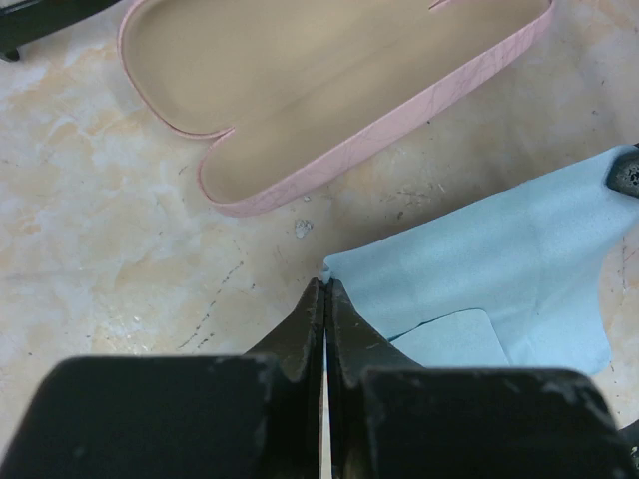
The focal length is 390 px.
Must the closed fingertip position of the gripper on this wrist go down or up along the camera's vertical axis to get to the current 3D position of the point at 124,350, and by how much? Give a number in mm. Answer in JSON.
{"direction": "down", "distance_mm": 32}

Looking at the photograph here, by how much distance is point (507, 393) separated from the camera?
0.105 feet

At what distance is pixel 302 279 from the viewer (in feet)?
0.61

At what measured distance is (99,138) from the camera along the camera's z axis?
0.580ft

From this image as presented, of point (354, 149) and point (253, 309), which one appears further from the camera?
point (253, 309)

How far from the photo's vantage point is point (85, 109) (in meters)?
0.18

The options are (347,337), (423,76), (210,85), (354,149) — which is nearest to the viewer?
(347,337)

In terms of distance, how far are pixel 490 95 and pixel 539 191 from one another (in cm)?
7.7

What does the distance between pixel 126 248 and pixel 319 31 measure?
137 mm

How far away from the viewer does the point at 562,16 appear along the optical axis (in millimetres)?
200

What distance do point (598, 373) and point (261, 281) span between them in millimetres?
180

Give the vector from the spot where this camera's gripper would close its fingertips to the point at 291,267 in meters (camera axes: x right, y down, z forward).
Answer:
(-0.017, -0.006, 0.036)

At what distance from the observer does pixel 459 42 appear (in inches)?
7.61

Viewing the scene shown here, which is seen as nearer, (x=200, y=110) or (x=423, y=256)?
(x=423, y=256)

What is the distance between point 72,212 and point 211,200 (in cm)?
7.8

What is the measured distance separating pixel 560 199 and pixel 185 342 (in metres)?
0.17

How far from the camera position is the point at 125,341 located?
0.18 meters

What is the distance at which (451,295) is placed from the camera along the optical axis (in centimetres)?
15.1

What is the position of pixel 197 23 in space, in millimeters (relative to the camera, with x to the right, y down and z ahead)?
(-49, -84, 149)

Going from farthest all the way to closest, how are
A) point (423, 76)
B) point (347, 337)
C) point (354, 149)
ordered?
1. point (423, 76)
2. point (354, 149)
3. point (347, 337)

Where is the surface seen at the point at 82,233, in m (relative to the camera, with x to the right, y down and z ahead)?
(-0.110, -0.003, 0.176)

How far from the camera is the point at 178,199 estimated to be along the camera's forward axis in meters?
0.18

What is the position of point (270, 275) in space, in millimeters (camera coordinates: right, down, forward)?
(-26, 17, 184)

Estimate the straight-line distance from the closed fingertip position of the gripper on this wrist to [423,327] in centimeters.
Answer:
4.3

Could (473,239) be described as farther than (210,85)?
No

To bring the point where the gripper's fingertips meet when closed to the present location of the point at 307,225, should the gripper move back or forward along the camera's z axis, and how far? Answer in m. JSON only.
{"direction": "forward", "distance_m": 0.037}

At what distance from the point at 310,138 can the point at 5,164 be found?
5.41 inches
